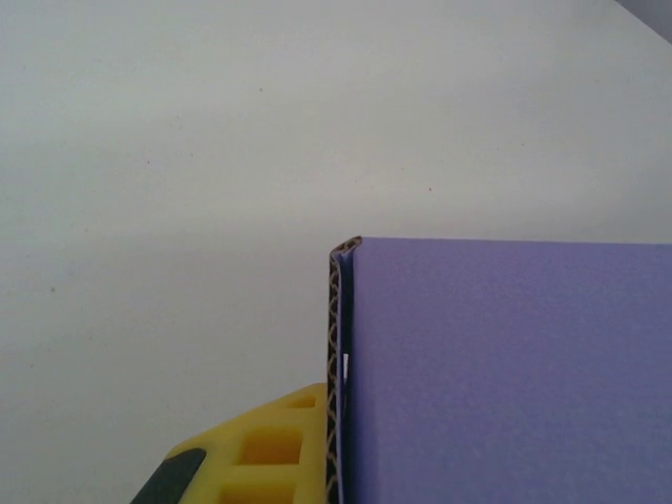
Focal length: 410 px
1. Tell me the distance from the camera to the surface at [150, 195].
Approximately 0.175m.
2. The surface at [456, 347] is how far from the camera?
Approximately 0.069m.
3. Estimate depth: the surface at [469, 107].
Approximately 0.294m.
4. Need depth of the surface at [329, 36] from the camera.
Approximately 0.291m.
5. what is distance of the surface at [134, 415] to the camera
Approximately 0.129m.
